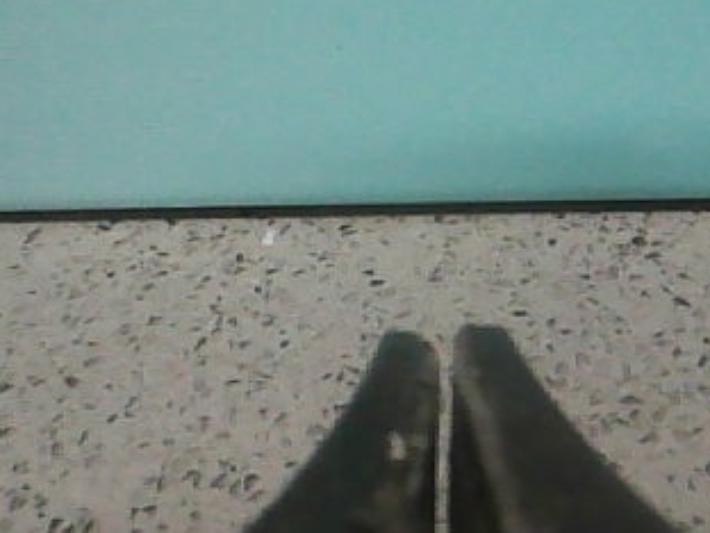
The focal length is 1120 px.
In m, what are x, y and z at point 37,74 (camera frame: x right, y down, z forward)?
(-0.055, -0.034, 0.199)

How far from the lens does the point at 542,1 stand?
0.176m

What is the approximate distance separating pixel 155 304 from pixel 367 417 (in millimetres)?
118

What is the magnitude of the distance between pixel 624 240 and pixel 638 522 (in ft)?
0.426

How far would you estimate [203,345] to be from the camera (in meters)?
0.196

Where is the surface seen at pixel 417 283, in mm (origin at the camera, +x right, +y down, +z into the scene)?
(11, 3, 201)

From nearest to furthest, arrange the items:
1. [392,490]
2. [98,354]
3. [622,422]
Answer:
[392,490]
[622,422]
[98,354]

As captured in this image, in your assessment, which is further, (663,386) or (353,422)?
(663,386)

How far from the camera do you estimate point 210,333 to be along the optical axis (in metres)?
0.198

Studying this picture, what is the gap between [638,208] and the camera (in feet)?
0.684

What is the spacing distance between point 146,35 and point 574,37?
0.237 ft

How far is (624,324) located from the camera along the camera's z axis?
18.8cm

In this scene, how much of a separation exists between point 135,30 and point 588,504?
135 mm

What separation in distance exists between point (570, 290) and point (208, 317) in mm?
63

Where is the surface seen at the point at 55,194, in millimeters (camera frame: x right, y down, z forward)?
(-57, -14, 220)

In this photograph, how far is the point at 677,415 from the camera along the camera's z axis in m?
0.173

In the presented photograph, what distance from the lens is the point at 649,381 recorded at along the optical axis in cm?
17.8

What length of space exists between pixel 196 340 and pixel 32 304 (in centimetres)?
3.3

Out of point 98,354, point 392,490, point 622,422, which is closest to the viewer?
point 392,490

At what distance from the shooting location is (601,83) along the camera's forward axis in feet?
0.611

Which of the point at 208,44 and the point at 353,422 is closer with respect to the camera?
the point at 353,422

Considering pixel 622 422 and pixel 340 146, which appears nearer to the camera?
pixel 622 422

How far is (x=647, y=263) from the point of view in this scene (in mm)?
198
